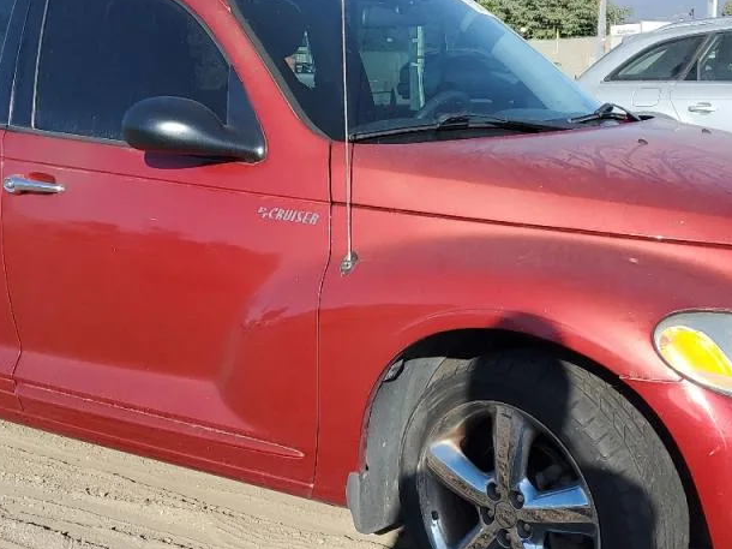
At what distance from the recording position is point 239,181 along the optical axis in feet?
11.1

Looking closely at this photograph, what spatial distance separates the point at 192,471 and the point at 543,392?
2.00 metres

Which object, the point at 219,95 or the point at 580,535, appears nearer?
the point at 580,535

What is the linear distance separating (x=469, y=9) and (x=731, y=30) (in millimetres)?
5137

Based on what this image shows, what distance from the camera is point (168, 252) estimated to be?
11.4 ft

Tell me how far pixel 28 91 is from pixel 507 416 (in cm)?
200

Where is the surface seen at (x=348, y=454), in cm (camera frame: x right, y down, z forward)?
(-5, 49, 321)

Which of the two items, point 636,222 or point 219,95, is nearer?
point 636,222

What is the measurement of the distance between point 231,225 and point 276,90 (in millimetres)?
407

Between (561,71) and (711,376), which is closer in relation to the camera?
(711,376)

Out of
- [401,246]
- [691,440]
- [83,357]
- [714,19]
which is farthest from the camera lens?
[714,19]

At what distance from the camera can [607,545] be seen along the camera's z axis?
9.03ft

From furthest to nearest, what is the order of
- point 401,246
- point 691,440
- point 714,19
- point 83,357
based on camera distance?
1. point 714,19
2. point 83,357
3. point 401,246
4. point 691,440

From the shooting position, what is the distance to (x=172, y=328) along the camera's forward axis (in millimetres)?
3531

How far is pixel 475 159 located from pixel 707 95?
243 inches

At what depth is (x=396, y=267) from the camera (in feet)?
10.1

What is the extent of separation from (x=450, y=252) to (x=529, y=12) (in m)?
49.7

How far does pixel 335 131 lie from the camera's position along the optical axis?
11.0 ft

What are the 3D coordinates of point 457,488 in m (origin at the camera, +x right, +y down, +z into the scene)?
(0.24, 0.56, 3.05)

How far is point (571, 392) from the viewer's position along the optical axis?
2785 millimetres

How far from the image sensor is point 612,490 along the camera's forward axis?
2711 millimetres

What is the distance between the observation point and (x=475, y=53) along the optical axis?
4050 mm

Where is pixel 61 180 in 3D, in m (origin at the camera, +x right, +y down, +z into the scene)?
(-0.95, -0.29, 3.74)
